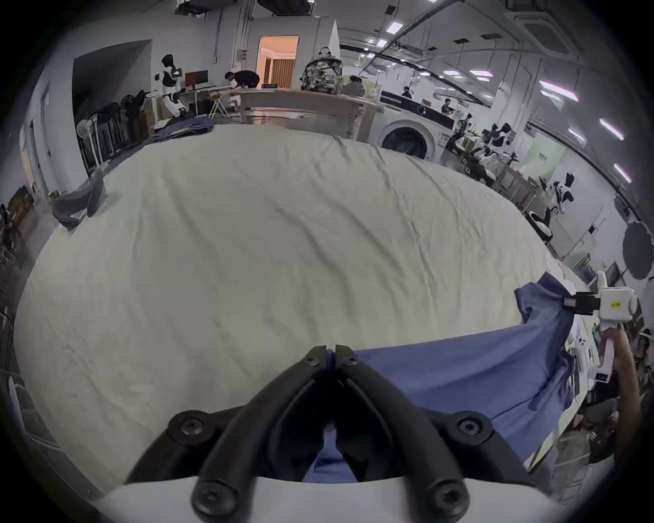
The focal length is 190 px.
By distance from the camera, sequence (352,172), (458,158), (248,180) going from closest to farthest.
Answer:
(248,180), (352,172), (458,158)

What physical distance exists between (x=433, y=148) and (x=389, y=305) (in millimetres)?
1446

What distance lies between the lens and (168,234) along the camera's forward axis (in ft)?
0.776

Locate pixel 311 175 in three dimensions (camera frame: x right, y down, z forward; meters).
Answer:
(-0.037, -0.199, 0.415)

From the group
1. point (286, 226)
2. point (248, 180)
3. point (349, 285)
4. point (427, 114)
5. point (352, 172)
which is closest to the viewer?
point (349, 285)

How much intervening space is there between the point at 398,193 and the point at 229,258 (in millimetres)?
405

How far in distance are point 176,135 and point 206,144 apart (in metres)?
0.223

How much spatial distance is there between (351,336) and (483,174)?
4592 mm

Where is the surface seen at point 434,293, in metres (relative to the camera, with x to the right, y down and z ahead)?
(0.167, 0.049, 0.271)

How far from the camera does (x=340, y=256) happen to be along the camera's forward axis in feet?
0.907

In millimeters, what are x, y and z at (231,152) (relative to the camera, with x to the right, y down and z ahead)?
(-268, -307, 444)

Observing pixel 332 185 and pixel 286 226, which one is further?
pixel 332 185

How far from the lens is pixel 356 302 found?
0.238 metres

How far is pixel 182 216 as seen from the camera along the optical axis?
0.264 metres

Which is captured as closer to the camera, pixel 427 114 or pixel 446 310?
pixel 446 310

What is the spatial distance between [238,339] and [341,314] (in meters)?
0.120

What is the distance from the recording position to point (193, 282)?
0.204 m

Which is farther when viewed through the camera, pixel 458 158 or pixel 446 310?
pixel 458 158

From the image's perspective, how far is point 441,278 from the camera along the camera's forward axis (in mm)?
294

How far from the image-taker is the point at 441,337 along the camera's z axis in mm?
228

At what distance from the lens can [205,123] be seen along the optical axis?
564 mm

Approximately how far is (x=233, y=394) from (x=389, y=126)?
4.882ft

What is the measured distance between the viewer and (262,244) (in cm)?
26.1
